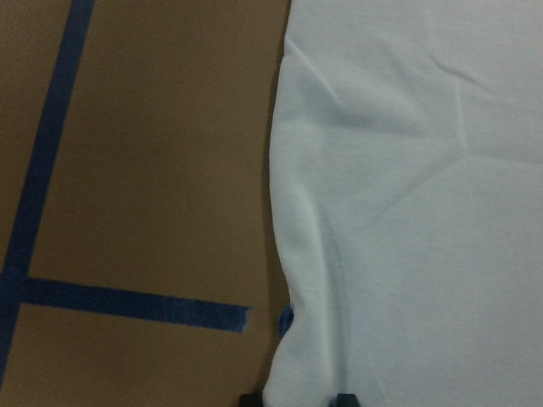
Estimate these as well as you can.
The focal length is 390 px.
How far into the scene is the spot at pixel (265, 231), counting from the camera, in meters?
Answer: 0.165
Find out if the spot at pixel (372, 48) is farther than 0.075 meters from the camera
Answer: yes
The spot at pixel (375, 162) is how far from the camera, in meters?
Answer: 0.171
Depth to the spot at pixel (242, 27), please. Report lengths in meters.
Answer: 0.180
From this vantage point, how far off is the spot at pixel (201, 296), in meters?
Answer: 0.159
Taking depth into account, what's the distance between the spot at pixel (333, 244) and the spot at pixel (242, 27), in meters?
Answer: 0.106
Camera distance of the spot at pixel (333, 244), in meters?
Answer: 0.164
